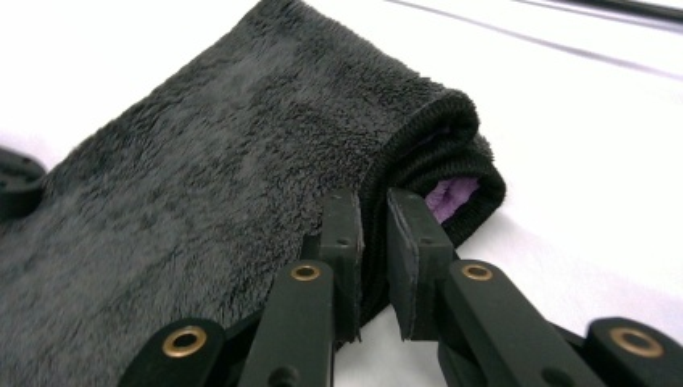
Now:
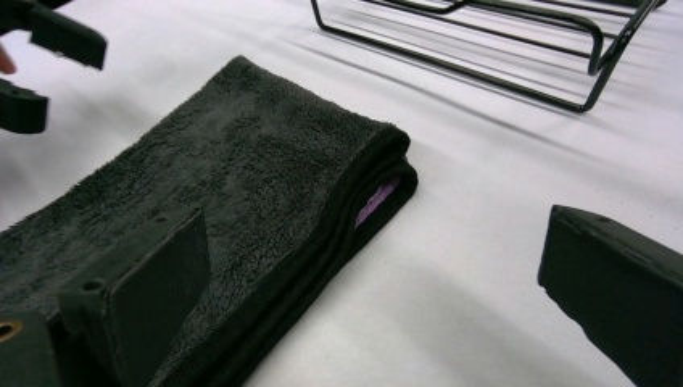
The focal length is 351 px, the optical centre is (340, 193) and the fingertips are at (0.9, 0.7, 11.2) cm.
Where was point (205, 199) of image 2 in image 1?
[214, 186]
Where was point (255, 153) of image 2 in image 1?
[282, 129]
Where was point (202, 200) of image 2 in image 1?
[210, 187]
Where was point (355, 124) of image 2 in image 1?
[419, 98]
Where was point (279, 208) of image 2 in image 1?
[305, 216]
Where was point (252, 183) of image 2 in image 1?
[273, 171]
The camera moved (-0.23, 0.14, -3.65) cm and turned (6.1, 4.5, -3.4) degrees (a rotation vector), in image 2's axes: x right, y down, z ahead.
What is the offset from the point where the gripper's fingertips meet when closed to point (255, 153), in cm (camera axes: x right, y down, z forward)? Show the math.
Match in image 1: (282, 129)
Lens distortion: small
Corrected for the turn = (282, 129) rotated by (-6.1, -4.5, 3.4) degrees = (257, 162)
Shift in y = 162 − 153 = 9 px, too small to triangulate
Depth by eye ≈ 18.2 cm
Right of the camera = (x − centre x) × depth / focal length = (255 − 340) × 18.2 / 351 = -4.4 cm
Down from the camera = (y − centre y) × depth / focal length = (153 − 193) × 18.2 / 351 = -2.1 cm
Offset = (right, down, depth) − fingertips = (-4.4, -2.1, 18.2) − (0.9, 0.7, 11.2) = (-5.3, -2.8, 7.0) cm
Between the fingers? no
